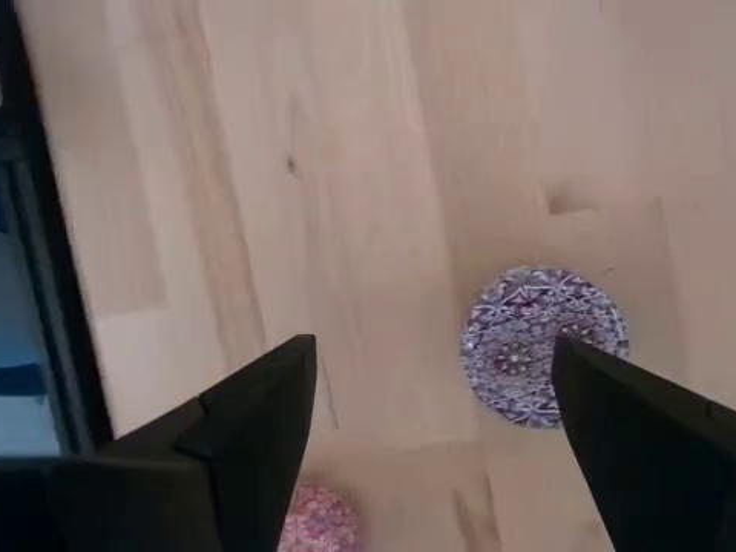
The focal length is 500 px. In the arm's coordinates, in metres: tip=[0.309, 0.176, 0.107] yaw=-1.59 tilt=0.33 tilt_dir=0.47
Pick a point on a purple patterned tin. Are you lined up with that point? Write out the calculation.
Purple patterned tin: at (540, 301)
Where the gripper would land: (458, 295)
Gap right in the picture: about 0.031 m
Gap up in the picture: about 0.004 m
Picture right, in the arm's axes = (cos(yaw), sin(yaw)) = (cos(-1.59), sin(-1.59)) = (-0.019, -1.000)
Picture up, in the arm's axes = (-sin(yaw), cos(yaw)) = (1.000, -0.019)
Move = gap right * picture right + gap up * picture up = 0.031 * (-0.019, -1.000) + 0.004 * (1.000, -0.019) = (0.003, -0.031) m
Target = tip + move = (0.309, 0.176) + (0.003, -0.031) = (0.312, 0.145) m
Length of the move = sqrt(0.003^2 + (-0.031)^2) = 0.031 m
Lined up (within 0.02 m)? 0.031 >= 0.02, so no
